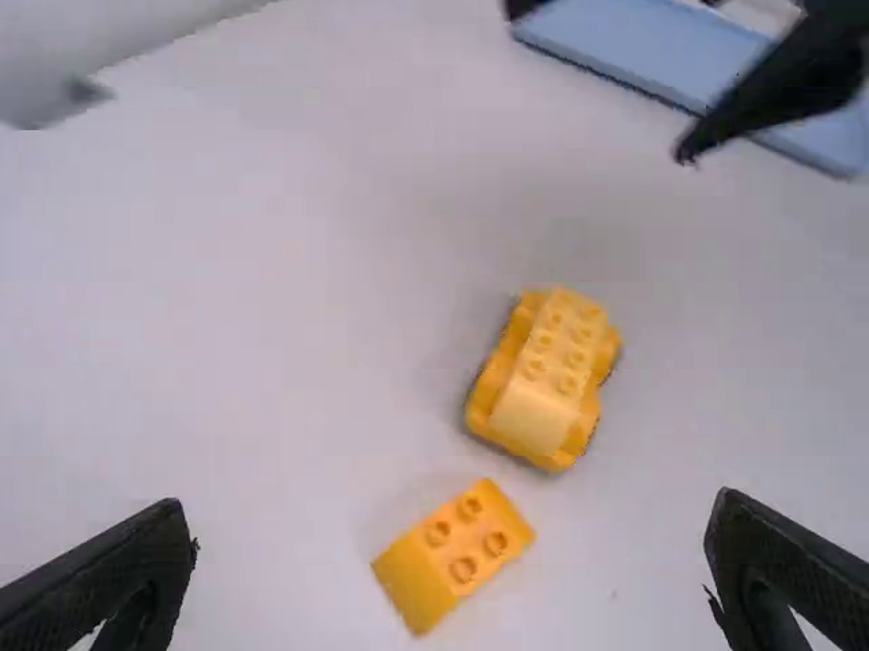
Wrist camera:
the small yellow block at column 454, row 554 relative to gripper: 0.1in right / 3.6in down / 2.8in forward
